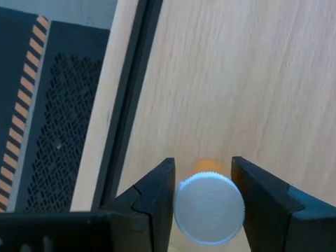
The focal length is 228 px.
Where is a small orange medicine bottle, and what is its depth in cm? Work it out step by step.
Position in the image: (209, 207)
Edge pixels: (186, 179), (232, 239)
Apparent size = sqrt((232 - 186)^2 + (239 - 179)^2) = 76 px
True size ≈ 2.6 cm
Distance from the camera = focal length * true size / apparent size = 228 * 2.6 / 76 = 7.8 cm
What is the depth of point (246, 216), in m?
0.086
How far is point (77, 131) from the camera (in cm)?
49.2
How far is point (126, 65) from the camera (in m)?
0.173
